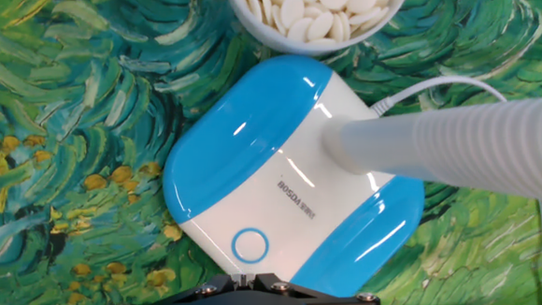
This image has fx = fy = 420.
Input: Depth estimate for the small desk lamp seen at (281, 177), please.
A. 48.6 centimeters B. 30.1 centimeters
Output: B
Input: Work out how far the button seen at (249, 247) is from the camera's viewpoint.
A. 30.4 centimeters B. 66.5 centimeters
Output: A
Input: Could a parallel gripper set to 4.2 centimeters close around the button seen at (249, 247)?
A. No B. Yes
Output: B
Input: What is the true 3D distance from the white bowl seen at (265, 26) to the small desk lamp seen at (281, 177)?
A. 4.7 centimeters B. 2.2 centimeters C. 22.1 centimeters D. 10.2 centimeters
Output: D
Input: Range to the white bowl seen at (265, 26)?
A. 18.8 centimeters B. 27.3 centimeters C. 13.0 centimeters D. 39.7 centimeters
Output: B
